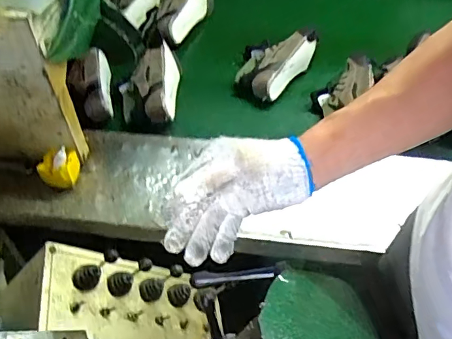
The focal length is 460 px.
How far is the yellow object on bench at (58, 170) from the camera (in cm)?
89.5
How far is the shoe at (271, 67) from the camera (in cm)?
118.3
